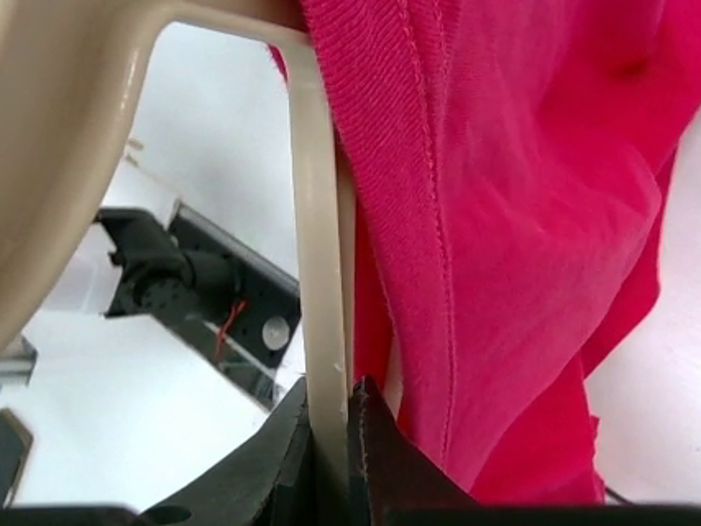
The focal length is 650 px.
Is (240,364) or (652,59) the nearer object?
(652,59)

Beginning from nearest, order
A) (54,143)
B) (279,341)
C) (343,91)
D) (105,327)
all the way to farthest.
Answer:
(54,143), (343,91), (279,341), (105,327)

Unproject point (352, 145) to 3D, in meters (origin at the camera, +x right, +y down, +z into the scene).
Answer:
(0.000, -0.018, 0.102)

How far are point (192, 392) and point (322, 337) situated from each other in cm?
57.7

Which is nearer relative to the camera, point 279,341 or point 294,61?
point 294,61

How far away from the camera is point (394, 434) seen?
0.10 meters

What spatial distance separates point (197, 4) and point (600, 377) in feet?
1.33

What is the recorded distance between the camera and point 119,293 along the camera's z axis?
50.5 centimetres

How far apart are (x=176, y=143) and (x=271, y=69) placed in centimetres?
14.5

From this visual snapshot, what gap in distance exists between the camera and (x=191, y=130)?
2.280 feet

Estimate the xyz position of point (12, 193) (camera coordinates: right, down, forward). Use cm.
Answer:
(-3.8, -0.8, 7.4)

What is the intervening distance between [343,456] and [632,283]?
1.119 ft

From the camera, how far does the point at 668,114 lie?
35.8 centimetres

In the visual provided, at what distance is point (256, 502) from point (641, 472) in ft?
1.31

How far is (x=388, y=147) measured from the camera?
0.11 m

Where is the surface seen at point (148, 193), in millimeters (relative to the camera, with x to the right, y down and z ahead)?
(-223, -76, 725)

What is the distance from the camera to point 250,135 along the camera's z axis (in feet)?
2.11

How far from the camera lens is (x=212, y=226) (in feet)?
2.16

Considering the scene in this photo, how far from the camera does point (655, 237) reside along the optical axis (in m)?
0.40

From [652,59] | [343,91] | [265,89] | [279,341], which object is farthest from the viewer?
[265,89]

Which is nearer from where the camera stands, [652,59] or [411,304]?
[411,304]

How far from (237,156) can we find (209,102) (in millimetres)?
77

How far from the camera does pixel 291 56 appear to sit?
10.1 cm
